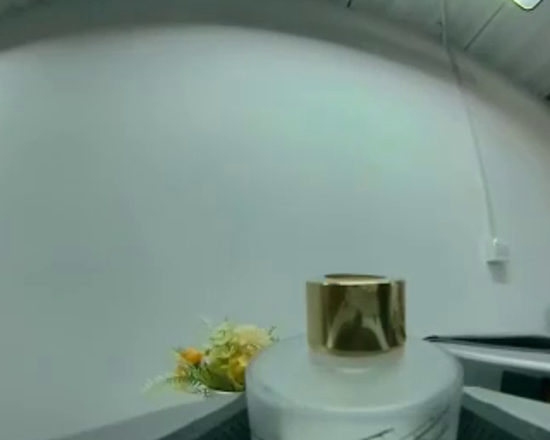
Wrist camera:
Question: what is distance of pixel 217,148 to the camera
Report lengths in millimeters. Reply in plain English.
Answer: Estimated at 806 mm.

Question: Does pixel 277,238 appear closer to the camera than pixel 545,148 in this picture?
Answer: yes

Question: Say the depth of pixel 351,227. Report lengths in millimeters. Reply in plain English.
Answer: About 712 mm from the camera.

Question: Where along the depth axis is pixel 152,205, counting from the camera in millimeters? Reply in plain English.
Answer: I'd estimate 741 mm.

Question: How far away does pixel 207,164 sit from the point where this was shot in millimeters? Reply in plain English.
Answer: 787 mm or so.

Question: From the camera, how far is pixel 466,277 in millimeters? Reply in plain English.
Answer: The depth is 643 mm.

